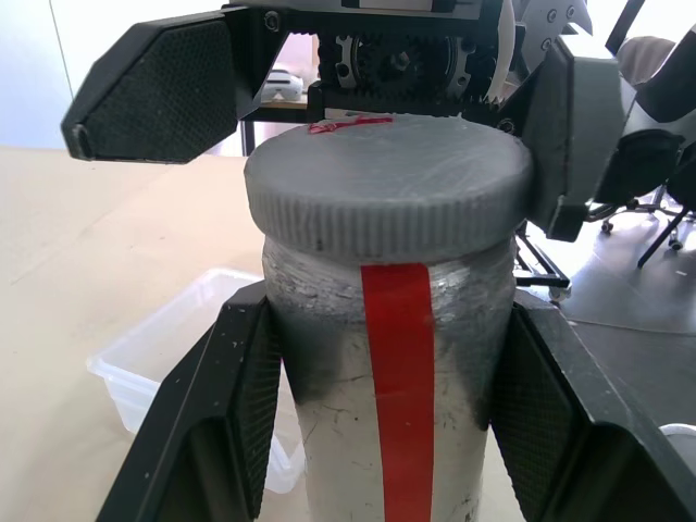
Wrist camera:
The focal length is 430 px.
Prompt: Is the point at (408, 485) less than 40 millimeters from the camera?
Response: no

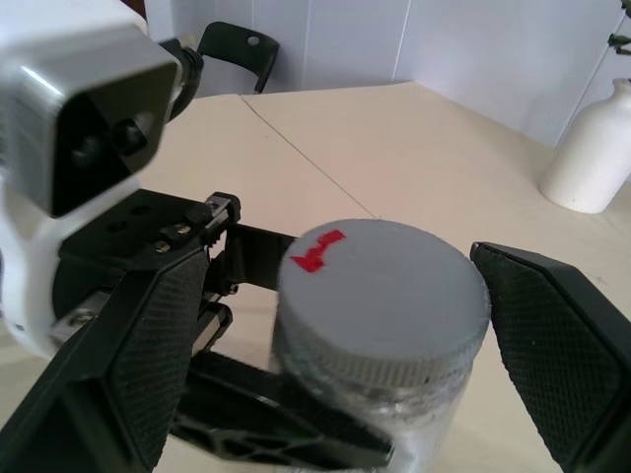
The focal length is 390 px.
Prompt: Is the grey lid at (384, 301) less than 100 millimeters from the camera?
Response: yes

